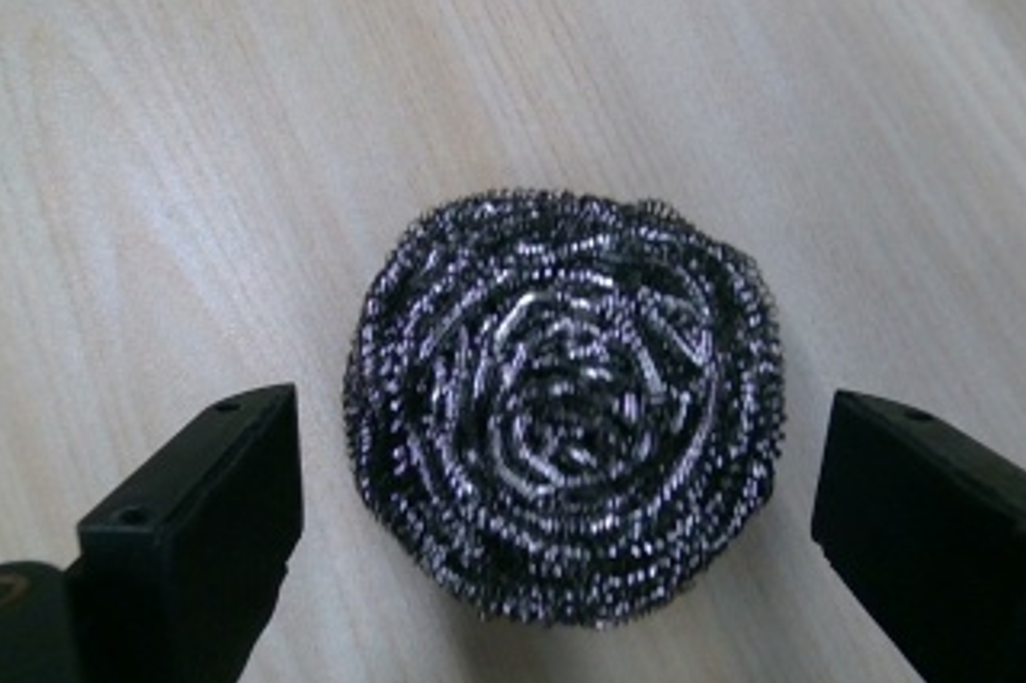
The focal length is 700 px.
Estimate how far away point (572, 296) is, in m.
0.084
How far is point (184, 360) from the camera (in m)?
0.128
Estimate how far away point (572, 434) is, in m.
0.083
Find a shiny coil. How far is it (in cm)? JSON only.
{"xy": [562, 379], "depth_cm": 8.3}
